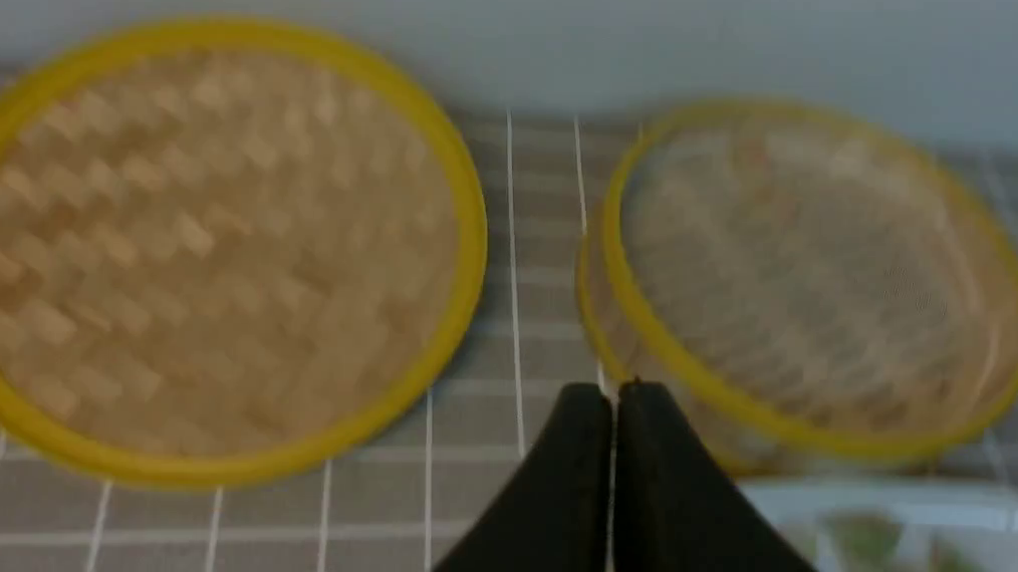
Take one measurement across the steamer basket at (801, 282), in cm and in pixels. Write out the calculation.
Actual size ≈ 22.0 cm
Opposite edges: (628, 152), (978, 434)
Apparent size = √((978 - 628)² + (434 - 152)²) = 449 px
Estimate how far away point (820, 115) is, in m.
0.559
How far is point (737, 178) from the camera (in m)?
0.523
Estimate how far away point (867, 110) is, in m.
0.640
